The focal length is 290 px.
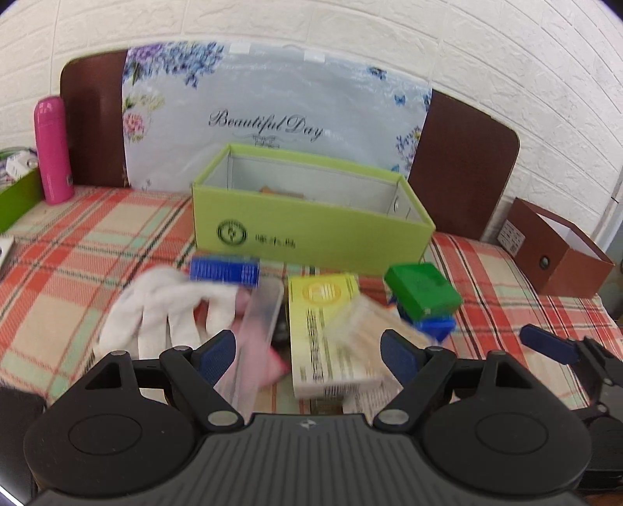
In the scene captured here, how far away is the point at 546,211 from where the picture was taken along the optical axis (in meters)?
0.500

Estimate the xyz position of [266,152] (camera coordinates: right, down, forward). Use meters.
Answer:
(-0.062, -0.168, 0.415)

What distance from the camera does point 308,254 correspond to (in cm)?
34.2

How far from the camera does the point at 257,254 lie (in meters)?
0.343

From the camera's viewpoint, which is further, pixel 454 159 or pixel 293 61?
pixel 454 159

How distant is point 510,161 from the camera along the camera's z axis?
0.423m

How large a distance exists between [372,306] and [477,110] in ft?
1.299

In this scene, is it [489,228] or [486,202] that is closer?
[486,202]

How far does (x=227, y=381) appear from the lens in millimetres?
212

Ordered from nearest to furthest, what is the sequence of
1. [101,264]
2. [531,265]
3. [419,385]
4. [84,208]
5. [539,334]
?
1. [419,385]
2. [539,334]
3. [101,264]
4. [84,208]
5. [531,265]

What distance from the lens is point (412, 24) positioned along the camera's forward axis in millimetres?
310

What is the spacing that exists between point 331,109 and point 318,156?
3.03 inches

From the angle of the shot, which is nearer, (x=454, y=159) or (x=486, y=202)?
(x=454, y=159)

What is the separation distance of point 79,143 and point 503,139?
78.0cm

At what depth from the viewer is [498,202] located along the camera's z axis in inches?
18.68

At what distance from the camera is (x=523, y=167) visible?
45.1 centimetres

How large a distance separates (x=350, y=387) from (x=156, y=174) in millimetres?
448

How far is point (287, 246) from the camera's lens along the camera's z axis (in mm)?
336

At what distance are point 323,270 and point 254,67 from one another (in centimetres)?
30.4

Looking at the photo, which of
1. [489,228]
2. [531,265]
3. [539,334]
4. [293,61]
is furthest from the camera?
[489,228]

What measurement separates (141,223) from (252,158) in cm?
19.3

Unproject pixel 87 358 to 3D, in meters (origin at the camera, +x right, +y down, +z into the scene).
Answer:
(-0.202, 0.088, 0.198)

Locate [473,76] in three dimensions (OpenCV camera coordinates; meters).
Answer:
(0.281, -0.315, 0.354)
